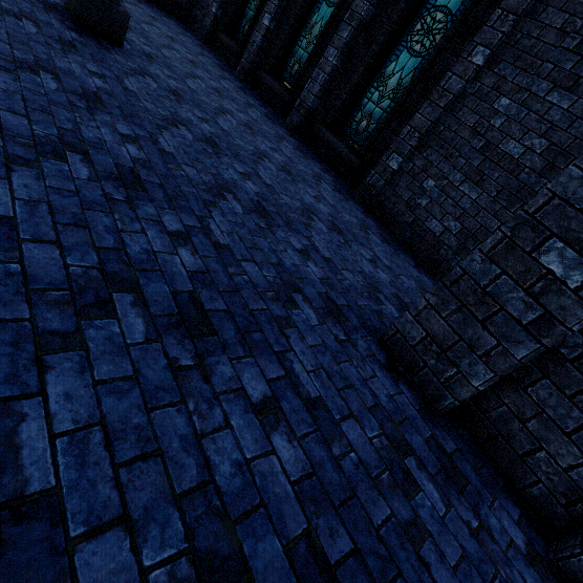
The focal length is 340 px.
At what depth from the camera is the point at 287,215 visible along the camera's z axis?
424cm

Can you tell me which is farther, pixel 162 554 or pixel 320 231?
pixel 320 231

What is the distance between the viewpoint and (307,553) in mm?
1477

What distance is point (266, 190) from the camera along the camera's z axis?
446 centimetres

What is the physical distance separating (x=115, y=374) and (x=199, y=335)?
1.83ft

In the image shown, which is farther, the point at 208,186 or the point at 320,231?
the point at 320,231

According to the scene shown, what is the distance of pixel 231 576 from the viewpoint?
125 cm

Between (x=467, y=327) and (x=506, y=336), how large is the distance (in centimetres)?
27

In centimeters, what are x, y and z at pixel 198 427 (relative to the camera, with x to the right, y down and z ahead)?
(-45, 65, 159)

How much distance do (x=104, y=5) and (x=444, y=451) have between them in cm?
702

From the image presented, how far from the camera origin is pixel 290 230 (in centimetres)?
396

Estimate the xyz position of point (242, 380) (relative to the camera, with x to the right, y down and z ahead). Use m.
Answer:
(-0.29, 0.52, 1.95)

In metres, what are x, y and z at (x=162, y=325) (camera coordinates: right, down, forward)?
(-0.75, 0.20, 1.89)

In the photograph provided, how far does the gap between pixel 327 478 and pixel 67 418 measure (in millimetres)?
1304

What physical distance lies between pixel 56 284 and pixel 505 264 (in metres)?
2.93

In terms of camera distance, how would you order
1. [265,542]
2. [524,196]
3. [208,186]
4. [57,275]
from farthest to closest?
[524,196], [208,186], [57,275], [265,542]

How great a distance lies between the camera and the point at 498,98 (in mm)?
5501

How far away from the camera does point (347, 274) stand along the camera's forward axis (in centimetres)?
398

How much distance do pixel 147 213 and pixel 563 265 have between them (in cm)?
298

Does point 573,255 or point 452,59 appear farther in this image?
point 452,59

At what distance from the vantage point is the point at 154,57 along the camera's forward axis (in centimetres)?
614

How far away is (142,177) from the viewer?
2.90 meters

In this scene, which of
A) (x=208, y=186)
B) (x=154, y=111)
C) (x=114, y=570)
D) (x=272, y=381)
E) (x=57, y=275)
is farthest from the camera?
(x=154, y=111)
